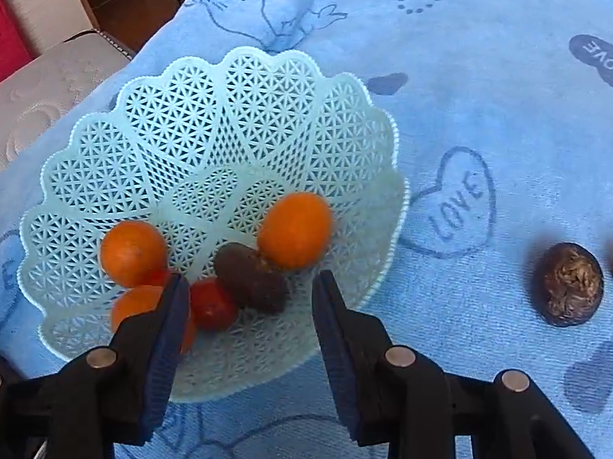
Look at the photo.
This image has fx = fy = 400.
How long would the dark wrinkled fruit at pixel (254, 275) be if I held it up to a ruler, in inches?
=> 1.7 in.
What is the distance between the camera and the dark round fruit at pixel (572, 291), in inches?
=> 5.0 in.
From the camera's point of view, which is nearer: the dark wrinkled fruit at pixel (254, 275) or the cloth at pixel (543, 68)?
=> The dark wrinkled fruit.
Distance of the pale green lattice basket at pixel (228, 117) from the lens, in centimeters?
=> 27.1 cm.
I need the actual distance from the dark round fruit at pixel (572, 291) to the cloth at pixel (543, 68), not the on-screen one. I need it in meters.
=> 0.207 m.
